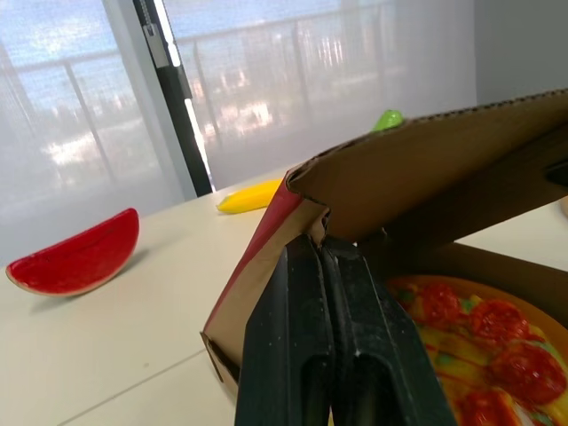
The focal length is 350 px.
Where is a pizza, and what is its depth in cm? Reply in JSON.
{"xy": [500, 368], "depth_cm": 18.3}
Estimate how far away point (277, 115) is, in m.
0.878
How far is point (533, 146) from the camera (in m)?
0.176
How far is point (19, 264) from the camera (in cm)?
36.2
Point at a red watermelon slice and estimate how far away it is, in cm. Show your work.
Pixel: (69, 268)
Edge pixels: (69, 238), (93, 288)
Size in the image = sqrt((93 - 69)^2 + (288 - 238)^2) = 55 px
True size ≈ 6.6 cm
Distance from the camera = focal length * true size / size in the image = 350 * 6.6 / 55 = 42.0 cm
